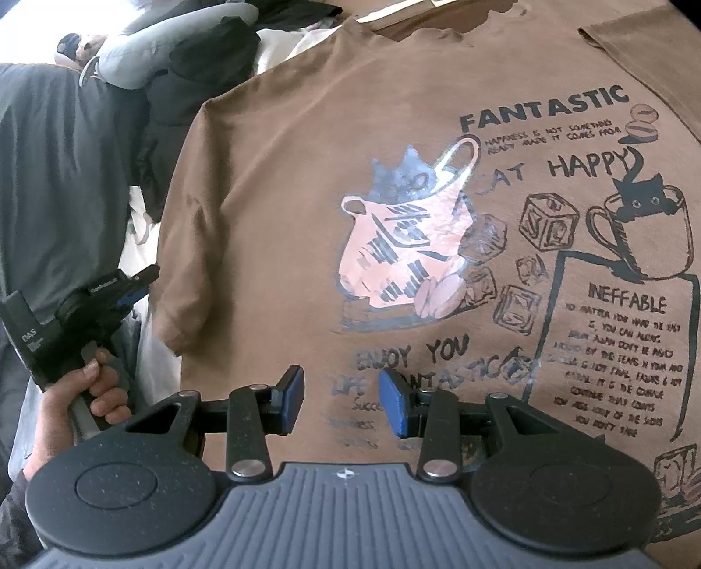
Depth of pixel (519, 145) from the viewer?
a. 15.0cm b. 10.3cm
a
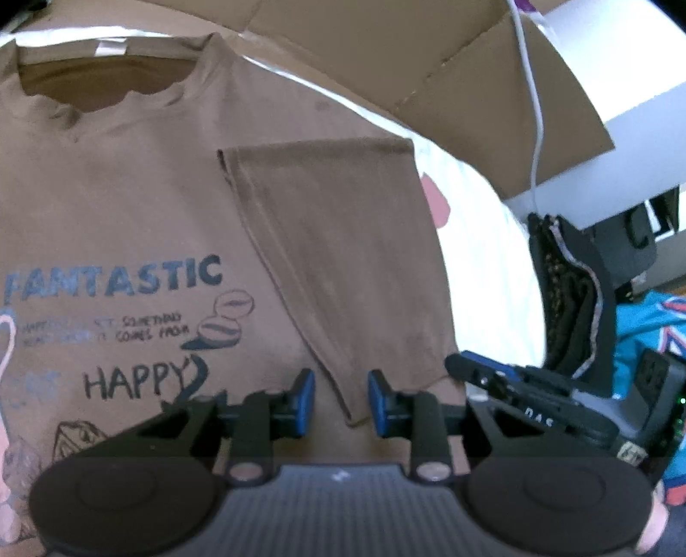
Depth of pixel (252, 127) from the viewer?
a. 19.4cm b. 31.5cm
a
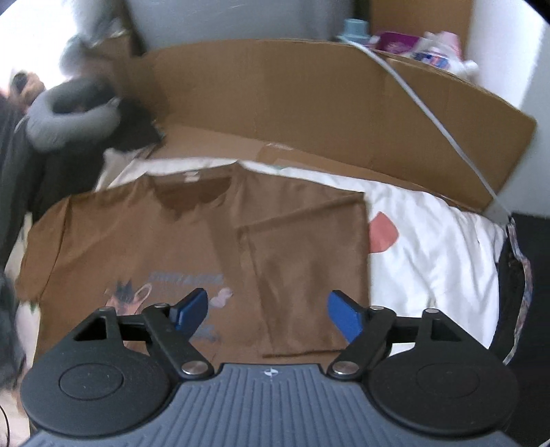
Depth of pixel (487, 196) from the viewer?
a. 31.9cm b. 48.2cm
a
